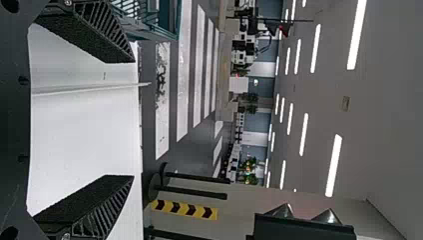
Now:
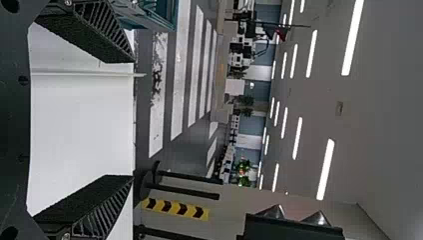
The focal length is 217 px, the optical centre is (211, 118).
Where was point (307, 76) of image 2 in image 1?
[312, 71]
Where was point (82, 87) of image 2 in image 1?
[89, 101]
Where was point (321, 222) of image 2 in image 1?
[331, 220]
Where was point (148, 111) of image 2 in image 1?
[153, 114]
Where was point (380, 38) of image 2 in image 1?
[386, 30]
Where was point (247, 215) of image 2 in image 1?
[256, 215]
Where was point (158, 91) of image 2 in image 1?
[162, 93]
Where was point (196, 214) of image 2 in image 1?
[204, 214]
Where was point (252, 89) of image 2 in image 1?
[257, 86]
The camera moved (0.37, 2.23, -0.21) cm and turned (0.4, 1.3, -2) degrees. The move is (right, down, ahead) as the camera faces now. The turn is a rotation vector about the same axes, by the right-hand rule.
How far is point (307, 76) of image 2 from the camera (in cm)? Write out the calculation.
In image 1: (312, 71)
Lens distortion: small
Corrected for the turn = (312, 71) rotated by (-0.4, -1.3, 2) degrees = (307, 76)
Parallax in x = 307 - 307 = 0 px, too small to triangulate
Depth ≈ 605.6 cm
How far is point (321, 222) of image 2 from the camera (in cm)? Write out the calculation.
In image 1: (331, 220)
Lens distortion: small
Corrected for the turn = (331, 220) rotated by (-0.4, -1.3, 2) degrees = (321, 225)
Parallax in y = 225 - 222 = 3 px, too small to triangulate
Depth ≈ 170.6 cm
